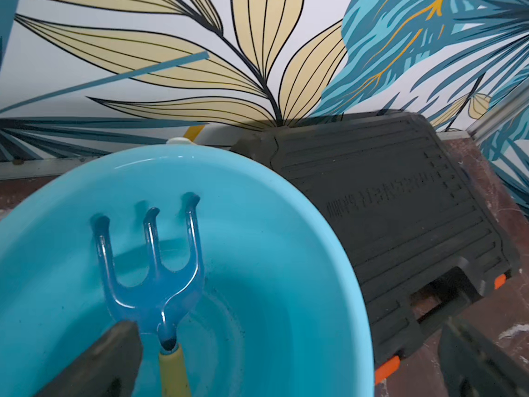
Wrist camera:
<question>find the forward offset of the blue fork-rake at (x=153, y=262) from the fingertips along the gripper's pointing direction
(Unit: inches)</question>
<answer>4.5 inches.</answer>
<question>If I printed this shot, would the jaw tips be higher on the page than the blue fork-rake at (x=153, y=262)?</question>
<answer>No.</answer>
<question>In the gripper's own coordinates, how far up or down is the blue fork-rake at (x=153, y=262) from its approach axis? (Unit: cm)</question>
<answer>Down 8.8 centimetres.</answer>
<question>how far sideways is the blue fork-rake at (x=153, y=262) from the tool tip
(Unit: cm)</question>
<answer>Left 10.3 centimetres.</answer>
